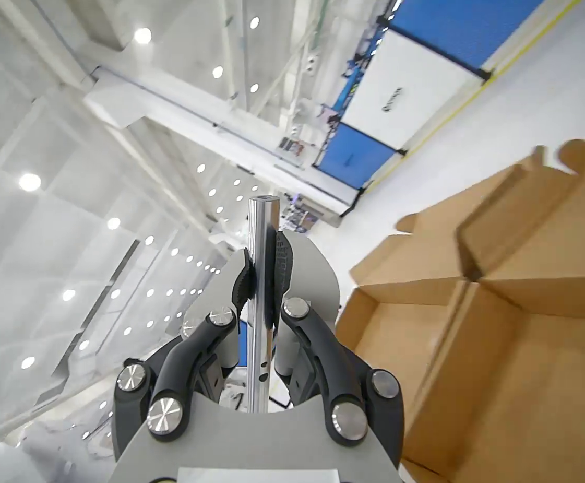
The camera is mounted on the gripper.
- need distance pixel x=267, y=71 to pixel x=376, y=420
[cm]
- They're about 597.3 cm apart.
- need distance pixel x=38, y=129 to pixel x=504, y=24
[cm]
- They're about 441.2 cm apart.
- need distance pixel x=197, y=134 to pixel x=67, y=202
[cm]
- They're about 197.8 cm apart.
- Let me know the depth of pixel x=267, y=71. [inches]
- I'd estimate 194.3 in.
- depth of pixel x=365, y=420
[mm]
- 57 mm.
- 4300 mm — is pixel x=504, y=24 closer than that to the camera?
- Yep
